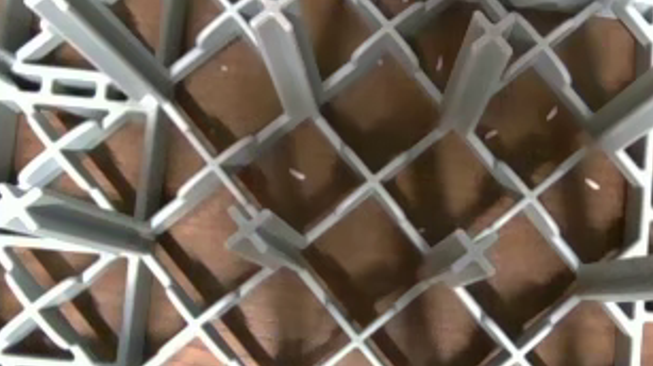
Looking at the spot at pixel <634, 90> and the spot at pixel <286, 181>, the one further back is the spot at pixel <286, 181>.
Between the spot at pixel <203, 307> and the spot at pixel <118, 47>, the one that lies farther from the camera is the spot at pixel <203, 307>.
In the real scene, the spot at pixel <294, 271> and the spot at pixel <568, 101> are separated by 11.5 cm, point to point.
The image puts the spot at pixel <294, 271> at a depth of 23.6 cm.
